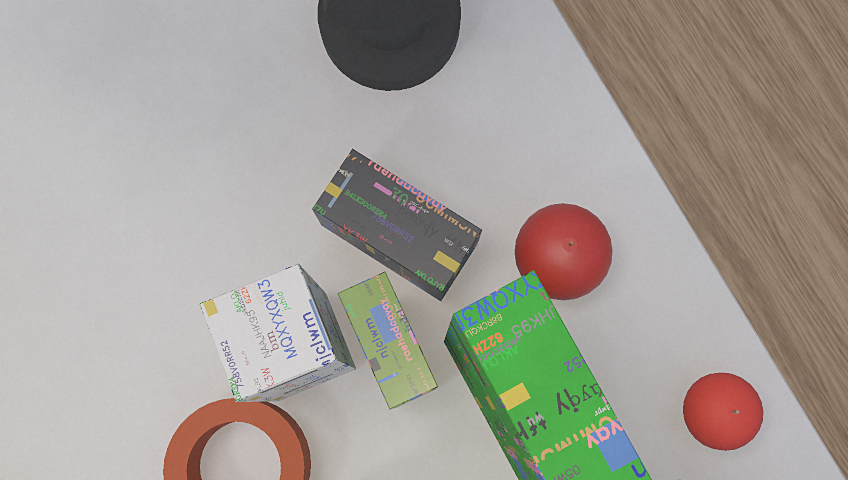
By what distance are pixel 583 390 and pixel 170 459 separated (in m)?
0.38

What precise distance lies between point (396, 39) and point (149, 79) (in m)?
0.23

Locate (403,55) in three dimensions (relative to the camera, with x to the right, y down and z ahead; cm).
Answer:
(-1.8, -16.2, 85.7)

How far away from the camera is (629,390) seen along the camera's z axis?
2.772 ft

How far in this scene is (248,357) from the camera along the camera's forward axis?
65.7cm

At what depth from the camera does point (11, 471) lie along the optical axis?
0.83m

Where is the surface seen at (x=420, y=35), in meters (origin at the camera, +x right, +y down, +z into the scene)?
(-0.003, -0.179, 0.855)

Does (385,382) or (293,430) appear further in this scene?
(293,430)

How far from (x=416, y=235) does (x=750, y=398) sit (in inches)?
11.84

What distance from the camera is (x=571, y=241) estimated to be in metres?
0.78

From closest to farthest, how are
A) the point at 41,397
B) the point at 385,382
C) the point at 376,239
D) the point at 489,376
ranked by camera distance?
the point at 489,376
the point at 385,382
the point at 376,239
the point at 41,397

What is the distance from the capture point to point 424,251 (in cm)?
78.6

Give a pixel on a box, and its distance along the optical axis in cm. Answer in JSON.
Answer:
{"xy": [277, 336], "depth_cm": 65.9}

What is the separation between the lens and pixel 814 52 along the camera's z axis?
5.403ft

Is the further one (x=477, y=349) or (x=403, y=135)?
(x=403, y=135)

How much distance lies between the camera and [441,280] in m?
0.78

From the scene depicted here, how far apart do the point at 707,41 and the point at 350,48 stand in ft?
3.20

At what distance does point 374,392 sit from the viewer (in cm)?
84.5
